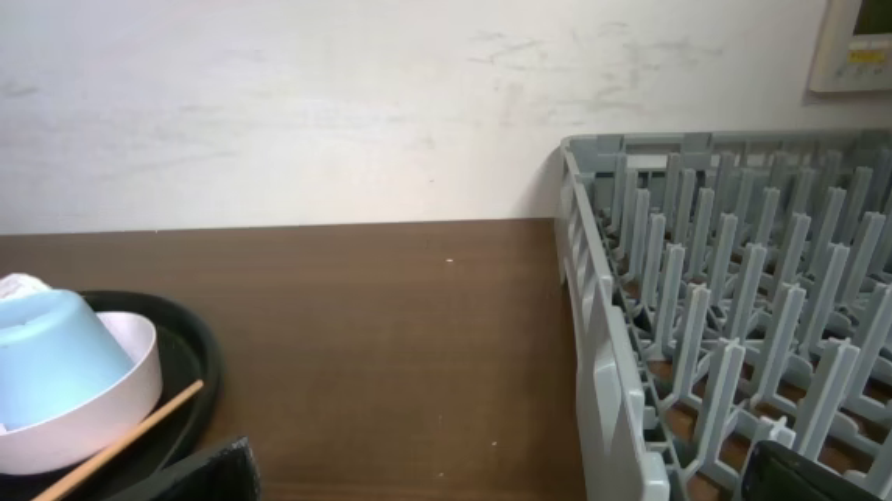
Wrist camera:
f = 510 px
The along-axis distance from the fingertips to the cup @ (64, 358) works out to 18.3 cm.
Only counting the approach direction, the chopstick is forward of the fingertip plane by 15.6 cm.
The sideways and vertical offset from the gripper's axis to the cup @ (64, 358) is 26.3 cm left and 10.0 cm down.
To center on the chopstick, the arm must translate left.
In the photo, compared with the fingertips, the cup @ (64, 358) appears higher.
